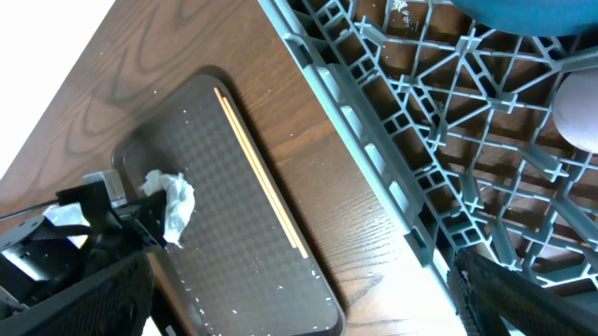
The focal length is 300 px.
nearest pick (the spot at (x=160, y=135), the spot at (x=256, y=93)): the spot at (x=256, y=93)
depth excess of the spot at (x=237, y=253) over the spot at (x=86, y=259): 10.0 centimetres
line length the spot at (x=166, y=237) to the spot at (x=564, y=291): 50.1 centimetres
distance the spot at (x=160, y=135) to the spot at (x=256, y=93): 19.1 centimetres
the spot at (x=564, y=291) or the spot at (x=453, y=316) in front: the spot at (x=564, y=291)
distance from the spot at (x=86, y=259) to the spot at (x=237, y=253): 19.3 centimetres
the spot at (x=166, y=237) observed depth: 47.9 centimetres
